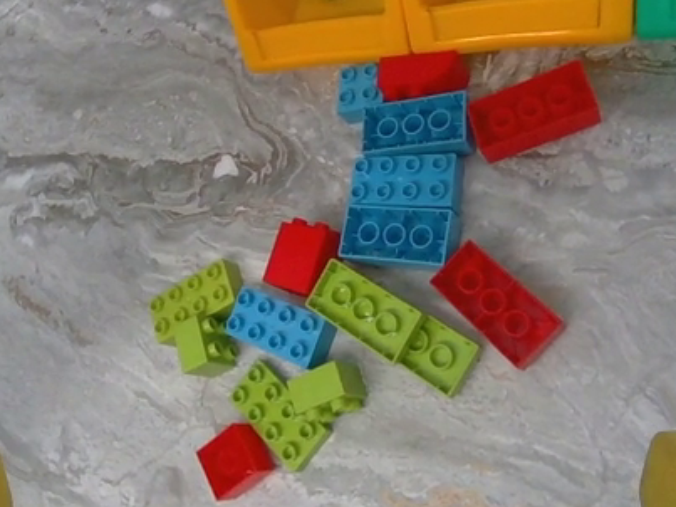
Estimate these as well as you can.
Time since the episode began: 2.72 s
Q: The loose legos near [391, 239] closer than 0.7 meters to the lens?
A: yes
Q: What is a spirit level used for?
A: A spirit level is used to check whether a surface is perfectly horizontal or vertical.
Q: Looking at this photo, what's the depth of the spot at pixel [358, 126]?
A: 0.426 meters
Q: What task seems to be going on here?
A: Probably sorting toy bricks into bins
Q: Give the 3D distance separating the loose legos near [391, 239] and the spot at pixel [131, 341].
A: 0.209 meters
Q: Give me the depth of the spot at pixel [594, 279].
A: 0.339 meters
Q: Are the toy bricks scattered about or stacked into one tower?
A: Scattered about
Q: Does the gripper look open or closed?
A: The gripper looks open, with its yellowish fingers far apart at the two sides of the view.
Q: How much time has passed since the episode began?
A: 2.72 seconds have passed since the episode began.
